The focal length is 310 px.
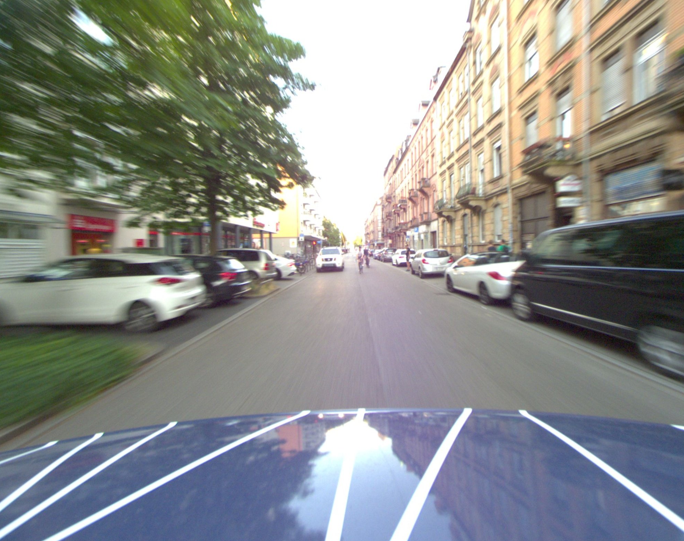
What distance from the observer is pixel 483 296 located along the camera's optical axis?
27.2 ft

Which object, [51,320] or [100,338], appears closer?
[51,320]

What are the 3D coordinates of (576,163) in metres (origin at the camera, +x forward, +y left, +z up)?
(10.52, -8.44, 3.85)

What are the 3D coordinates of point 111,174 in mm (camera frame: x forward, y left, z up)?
(6372, 4482, 1887)

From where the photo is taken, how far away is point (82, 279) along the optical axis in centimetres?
615

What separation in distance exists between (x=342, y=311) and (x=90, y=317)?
521cm

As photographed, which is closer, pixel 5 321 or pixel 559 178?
pixel 5 321

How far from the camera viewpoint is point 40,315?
6.05 metres

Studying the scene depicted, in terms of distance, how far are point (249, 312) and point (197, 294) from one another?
1.76 metres

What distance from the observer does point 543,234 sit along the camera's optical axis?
13.3 m

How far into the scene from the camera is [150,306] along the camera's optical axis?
612cm

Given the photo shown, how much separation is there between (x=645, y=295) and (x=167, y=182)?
24.3ft

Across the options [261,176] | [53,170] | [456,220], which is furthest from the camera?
[456,220]

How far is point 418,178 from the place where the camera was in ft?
122

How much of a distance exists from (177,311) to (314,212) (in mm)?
59985

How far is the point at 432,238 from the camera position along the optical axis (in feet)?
105

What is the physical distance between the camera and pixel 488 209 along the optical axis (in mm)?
18283

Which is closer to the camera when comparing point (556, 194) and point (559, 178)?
point (559, 178)

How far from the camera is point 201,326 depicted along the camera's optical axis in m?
7.44

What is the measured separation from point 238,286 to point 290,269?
303 inches

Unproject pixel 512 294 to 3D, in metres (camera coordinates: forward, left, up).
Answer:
(6.67, -3.75, -0.52)

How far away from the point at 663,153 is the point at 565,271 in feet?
20.6

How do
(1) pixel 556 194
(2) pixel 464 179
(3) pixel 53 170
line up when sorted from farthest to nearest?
(2) pixel 464 179 → (1) pixel 556 194 → (3) pixel 53 170
